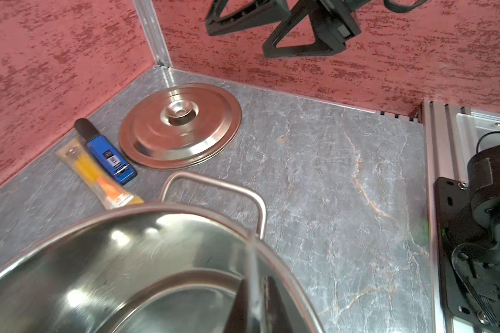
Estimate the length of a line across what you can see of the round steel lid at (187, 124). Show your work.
Actual size: about 26.0 cm
Edges: (119, 143), (240, 110)
Size in the image = sqrt((240 - 119)^2 + (143 - 110)^2) = 125 px
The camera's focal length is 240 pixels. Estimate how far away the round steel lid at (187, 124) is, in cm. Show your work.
Depth = focal length * actual size / size in the image = 240 * 26.0 / 125 = 49.9 cm
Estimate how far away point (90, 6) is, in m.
0.533
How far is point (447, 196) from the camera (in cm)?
36.6
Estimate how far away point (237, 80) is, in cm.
70.1
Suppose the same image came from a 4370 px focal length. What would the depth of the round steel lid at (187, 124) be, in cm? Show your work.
Depth = focal length * actual size / size in the image = 4370 * 26.0 / 125 = 909.0 cm
